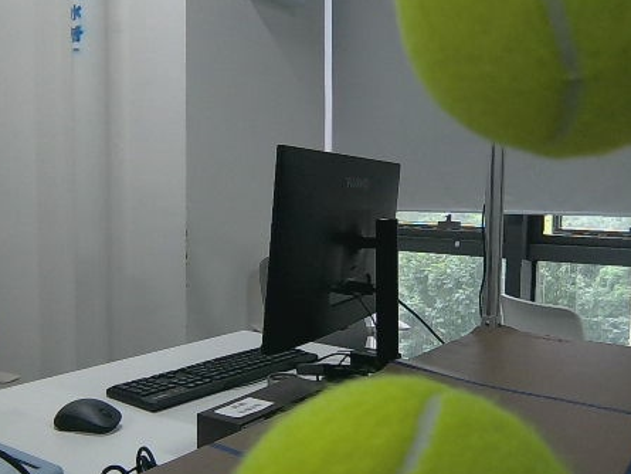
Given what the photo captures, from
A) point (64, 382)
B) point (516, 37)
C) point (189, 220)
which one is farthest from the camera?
point (189, 220)

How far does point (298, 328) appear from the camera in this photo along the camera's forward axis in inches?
41.90

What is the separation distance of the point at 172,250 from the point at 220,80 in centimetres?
65.9

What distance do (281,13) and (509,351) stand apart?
6.597 ft

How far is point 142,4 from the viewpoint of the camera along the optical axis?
95.55 inches

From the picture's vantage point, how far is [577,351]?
115.1 cm

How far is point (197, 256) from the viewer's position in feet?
8.031

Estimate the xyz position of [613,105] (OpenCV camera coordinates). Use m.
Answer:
(0.053, -0.023, 0.114)

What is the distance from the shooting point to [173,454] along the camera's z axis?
96.2cm

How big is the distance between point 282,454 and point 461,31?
7.8 centimetres

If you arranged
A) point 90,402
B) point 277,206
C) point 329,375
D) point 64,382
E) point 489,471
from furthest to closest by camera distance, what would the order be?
point 64,382 > point 329,375 > point 90,402 > point 277,206 > point 489,471

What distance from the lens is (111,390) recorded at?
1.217 meters

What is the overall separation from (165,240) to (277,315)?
1531 mm

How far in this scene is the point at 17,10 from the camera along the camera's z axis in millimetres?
2544

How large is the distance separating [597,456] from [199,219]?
1.910 m

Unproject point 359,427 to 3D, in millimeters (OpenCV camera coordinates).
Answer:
(6, 26, 89)

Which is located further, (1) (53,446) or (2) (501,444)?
(1) (53,446)

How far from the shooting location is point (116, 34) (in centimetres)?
249.8

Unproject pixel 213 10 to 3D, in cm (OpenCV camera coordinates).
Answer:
(-37.1, -82.5, 243.7)

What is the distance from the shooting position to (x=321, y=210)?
1.084 meters

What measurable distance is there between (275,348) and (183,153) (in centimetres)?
149.3

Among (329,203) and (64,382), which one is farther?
(64,382)

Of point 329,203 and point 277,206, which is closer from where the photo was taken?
point 277,206
